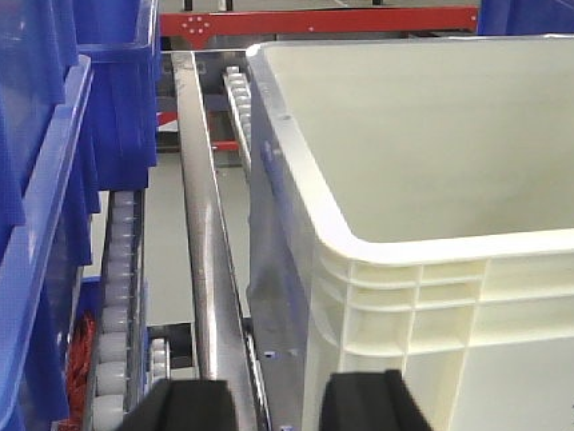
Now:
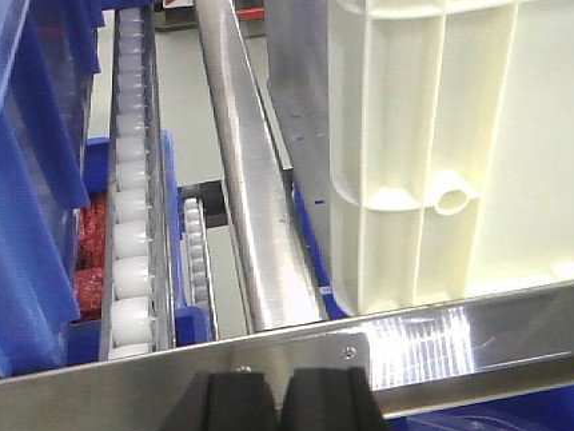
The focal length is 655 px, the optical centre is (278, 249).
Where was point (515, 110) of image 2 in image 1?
[466, 414]
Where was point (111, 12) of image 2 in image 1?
[106, 192]
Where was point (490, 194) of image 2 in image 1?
out of view
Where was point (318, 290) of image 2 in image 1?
out of view
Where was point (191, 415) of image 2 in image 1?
on the gripper
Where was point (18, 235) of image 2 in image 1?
out of view
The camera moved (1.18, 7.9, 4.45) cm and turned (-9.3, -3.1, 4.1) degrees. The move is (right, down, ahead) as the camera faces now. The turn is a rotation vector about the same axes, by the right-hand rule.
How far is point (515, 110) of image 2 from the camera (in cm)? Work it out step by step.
In image 1: (466, 414)
Lens distortion: small
Corrected for the turn = (466, 414) rotated by (9.3, 3.1, -4.1) degrees = (507, 292)
Shift in y = 292 - 110 = 182 px
Pixels from centre = 292 - 249 = 43 px
Depth = (focal length * move down - pixels from centre * move ahead) / shift = (655 * 7.9 - 43 * 4.45) / 182 = (5174.5 - 191.35) / 182 = 4983.15 / 182 = 27.4 cm
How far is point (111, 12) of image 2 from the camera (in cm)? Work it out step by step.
In image 1: (106, 192)
Lens distortion: small
Corrected for the turn = (106, 192) rotated by (9.3, 3.1, -4.1) degrees = (132, 95)
Shift in y = 95 - 12 = 83 px
Pixels from centre = 95 - 249 = -154 px
Depth = (focal length * move down - pixels from centre * move ahead) / shift = (655 * 7.9 - (-154) * 4.45) / 83 = (5174.5 - (-685.3)) / 83 = 5859.8 / 83 = 70.6 cm
